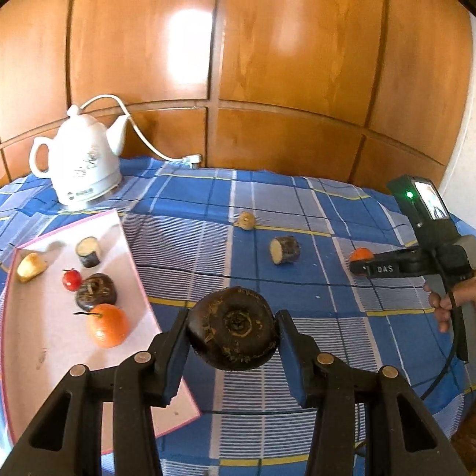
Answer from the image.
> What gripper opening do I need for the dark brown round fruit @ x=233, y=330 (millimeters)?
Around 40 mm
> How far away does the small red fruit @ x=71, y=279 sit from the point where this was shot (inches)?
Around 8.3 in
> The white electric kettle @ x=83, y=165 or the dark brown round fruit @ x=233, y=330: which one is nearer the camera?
The dark brown round fruit
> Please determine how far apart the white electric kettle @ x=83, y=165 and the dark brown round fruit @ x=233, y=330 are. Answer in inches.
Around 15.2 in
